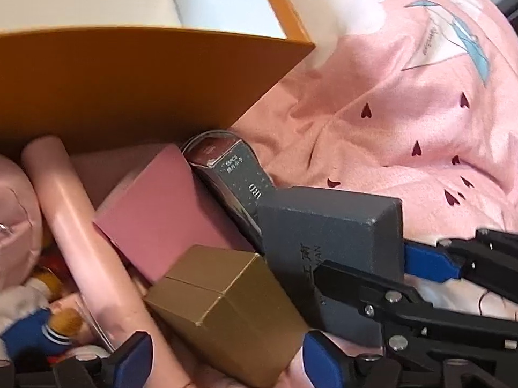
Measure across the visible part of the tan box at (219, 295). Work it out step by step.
Actual size ~ 7.7 cm
Edges: (181, 258), (288, 363)
Size in the image = sqrt((288 - 181)**2 + (363 - 258)**2) = 150 px
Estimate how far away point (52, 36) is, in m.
0.135
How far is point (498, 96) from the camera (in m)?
0.317
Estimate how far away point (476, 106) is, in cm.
29.7
